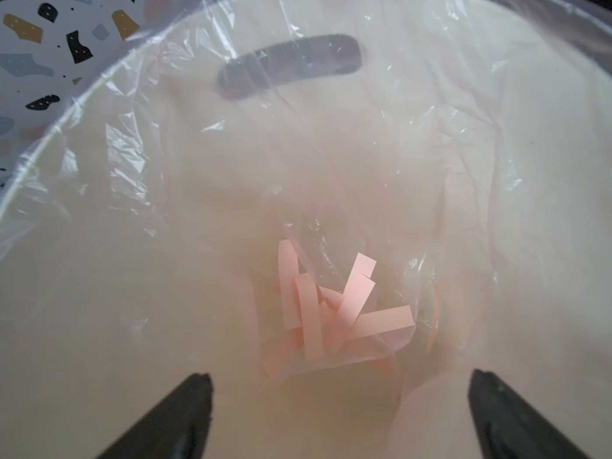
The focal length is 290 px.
Would the spot at pixel (108, 322) be farther from the viewpoint than the spot at pixel (33, 261)?
Answer:
Yes
Say the depth of the spot at pixel (384, 3). [cm] Roughly is fine. Just the number.
Answer:
13
Depth of the spot at pixel (261, 184) from the viewer, in cm? Roughly is fine. Just the number.
Answer:
23
distance camera the spot at pixel (262, 29)
[cm] Roughly is fine. Just the number.
Answer:
15
Assess if the spot at pixel (452, 128) is at a larger distance from the camera than the spot at pixel (379, 248).
Answer:
No
How far off is the spot at pixel (379, 248) from the spot at pixel (33, 261), in cm? Roughly is fine. Just the number.
Answer:
23
